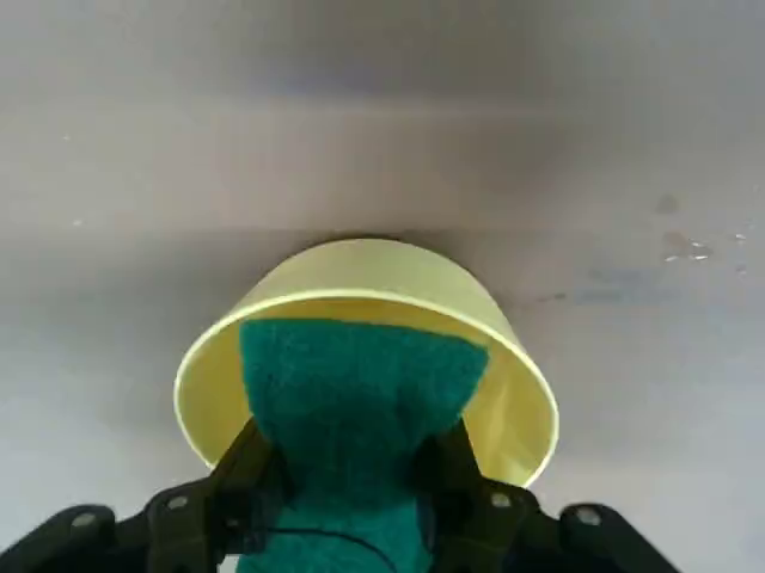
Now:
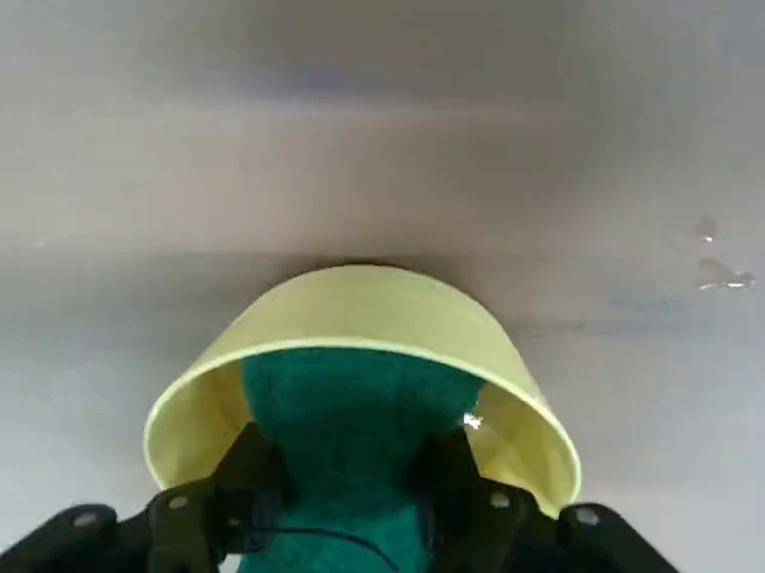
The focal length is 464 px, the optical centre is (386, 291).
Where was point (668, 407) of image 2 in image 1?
[646, 375]
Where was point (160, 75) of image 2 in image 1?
[197, 72]
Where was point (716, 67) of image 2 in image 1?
[669, 65]
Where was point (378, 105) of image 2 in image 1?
[383, 98]
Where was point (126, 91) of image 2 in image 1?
[167, 86]
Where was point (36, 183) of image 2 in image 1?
[84, 167]
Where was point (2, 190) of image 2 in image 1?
[54, 174]
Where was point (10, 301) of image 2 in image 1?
[52, 276]
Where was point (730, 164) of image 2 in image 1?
[687, 148]
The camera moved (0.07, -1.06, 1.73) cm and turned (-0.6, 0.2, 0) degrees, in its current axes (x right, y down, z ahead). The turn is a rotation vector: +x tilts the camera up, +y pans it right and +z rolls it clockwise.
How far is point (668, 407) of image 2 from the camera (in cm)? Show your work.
In image 1: (646, 375)
Lens distortion: small
Corrected for the turn = (646, 375) rotated by (0.6, -0.2, 0) degrees = (643, 370)
Shift in y = 370 - 407 = -37 px
Pixels from centre = 370 - 291 = 79 px
Depth = (focal length * move down - pixels from centre * move ahead) / shift = (464 * (-1.06) - 79 * 1.73) / (-37) = (-491.84 - 136.67) / (-37) = -628.51 / (-37) = 17.0 cm
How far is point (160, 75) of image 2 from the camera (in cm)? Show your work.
In image 1: (197, 72)
Lens distortion: small
Corrected for the turn = (197, 72) rotated by (0.6, -0.2, 0) degrees = (194, 66)
Shift in x = 194 - 160 = 34 px
Pixels from centre = 194 - 386 = -192 px
Depth = (focal length * move right - pixels from centre * move ahead) / shift = (464 * 0.07 - (-192) * 1.73) / 34 = (32.48 - (-332.16)) / 34 = 364.64 / 34 = 10.7 cm
